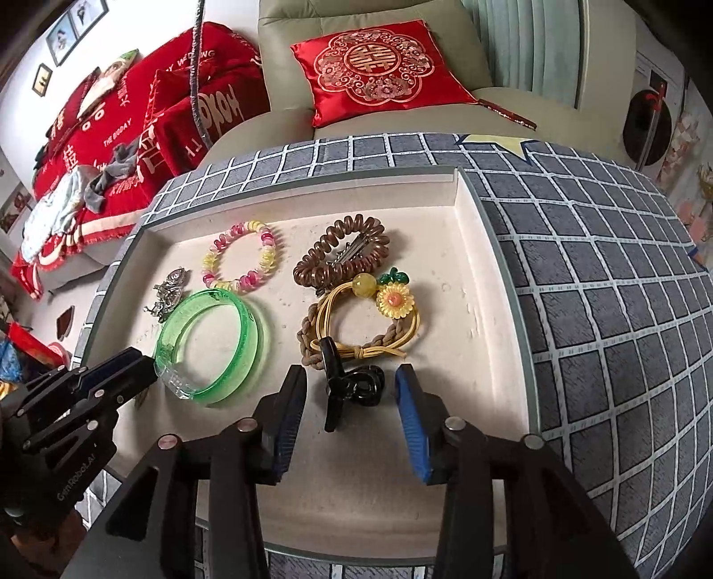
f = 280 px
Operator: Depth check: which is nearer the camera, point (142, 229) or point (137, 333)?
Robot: point (137, 333)
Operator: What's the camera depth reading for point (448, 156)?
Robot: about 22.7cm
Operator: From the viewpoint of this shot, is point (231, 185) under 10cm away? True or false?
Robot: false
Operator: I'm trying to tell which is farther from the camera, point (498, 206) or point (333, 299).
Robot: point (498, 206)
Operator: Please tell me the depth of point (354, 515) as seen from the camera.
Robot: about 9.9cm
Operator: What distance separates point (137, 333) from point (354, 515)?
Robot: about 21.0cm
